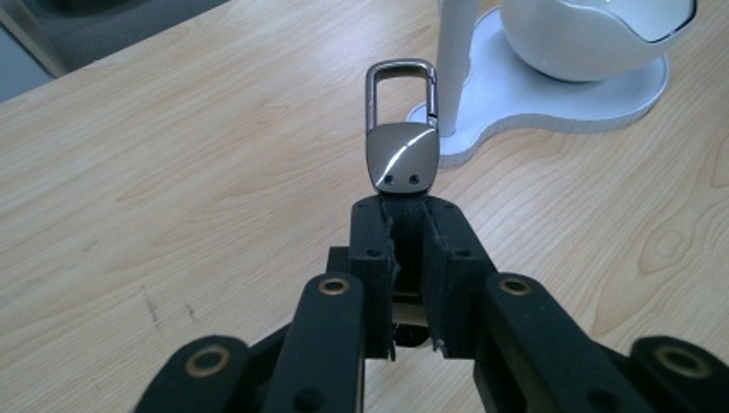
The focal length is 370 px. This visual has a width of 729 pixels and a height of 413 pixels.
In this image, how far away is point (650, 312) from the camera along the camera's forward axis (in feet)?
0.74

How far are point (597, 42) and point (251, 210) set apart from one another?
0.27 meters

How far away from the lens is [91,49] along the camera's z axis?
1317 millimetres

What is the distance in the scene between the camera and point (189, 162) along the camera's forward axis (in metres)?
0.30

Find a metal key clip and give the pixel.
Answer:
(399, 129)

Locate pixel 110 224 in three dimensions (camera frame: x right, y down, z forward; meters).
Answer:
(-0.189, 0.013, 0.276)

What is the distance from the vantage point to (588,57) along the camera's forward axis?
25.9cm

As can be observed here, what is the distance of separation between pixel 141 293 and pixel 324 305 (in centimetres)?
23.2

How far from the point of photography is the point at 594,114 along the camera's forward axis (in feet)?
0.95

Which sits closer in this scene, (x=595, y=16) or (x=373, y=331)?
(x=373, y=331)

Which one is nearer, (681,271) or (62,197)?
(681,271)

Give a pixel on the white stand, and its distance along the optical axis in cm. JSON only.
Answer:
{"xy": [549, 98], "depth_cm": 29.8}

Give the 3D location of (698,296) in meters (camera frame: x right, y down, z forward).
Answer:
(0.205, 0.055, 0.228)

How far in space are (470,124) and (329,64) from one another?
5.92 inches

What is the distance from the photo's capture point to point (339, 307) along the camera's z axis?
67 mm

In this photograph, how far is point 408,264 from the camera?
109 millimetres

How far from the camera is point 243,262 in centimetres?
25.5

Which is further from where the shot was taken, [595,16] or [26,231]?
[26,231]

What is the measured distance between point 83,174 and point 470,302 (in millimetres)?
338
